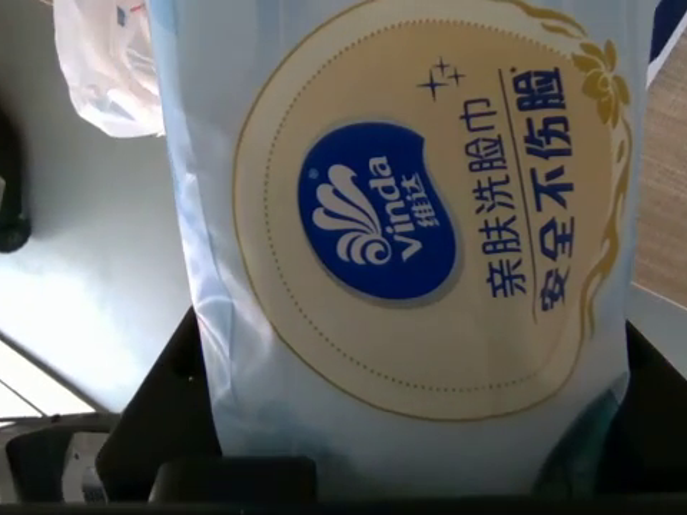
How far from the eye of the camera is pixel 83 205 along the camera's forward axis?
133.5 cm

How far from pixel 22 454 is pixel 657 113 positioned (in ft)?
2.072

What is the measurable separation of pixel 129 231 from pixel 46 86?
42.8 centimetres

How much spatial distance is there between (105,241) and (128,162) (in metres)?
0.276

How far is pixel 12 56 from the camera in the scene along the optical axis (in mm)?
1241

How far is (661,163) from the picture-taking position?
262 millimetres

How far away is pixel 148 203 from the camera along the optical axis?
4.047 ft

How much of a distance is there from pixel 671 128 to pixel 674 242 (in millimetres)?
65

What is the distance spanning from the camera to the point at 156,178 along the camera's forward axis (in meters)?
1.192

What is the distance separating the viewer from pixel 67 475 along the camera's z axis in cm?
48.5

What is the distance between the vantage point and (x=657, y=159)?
0.861 ft

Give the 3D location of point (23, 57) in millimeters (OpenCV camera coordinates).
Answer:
(-842, -526, 1226)

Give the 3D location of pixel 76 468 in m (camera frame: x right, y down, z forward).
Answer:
(-0.275, 0.218, 0.482)

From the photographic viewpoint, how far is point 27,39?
3.928ft

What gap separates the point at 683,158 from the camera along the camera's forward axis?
0.258 metres

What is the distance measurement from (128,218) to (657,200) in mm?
1273

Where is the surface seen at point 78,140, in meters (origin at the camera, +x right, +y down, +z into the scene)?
(-0.711, -0.313, 1.252)
